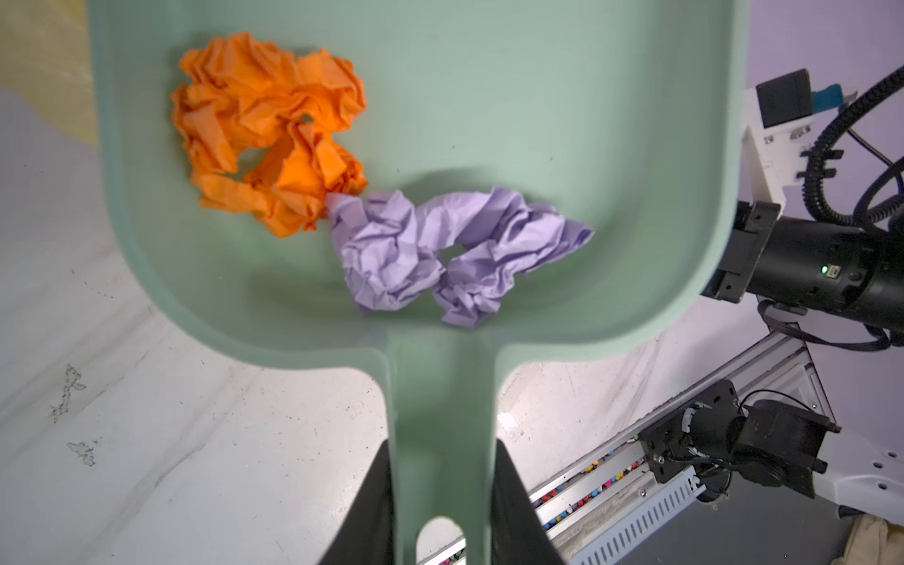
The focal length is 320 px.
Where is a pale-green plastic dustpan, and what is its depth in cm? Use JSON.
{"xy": [576, 102], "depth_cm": 9.2}
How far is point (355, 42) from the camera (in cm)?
8.7
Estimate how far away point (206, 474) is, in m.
0.315
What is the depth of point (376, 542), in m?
0.065
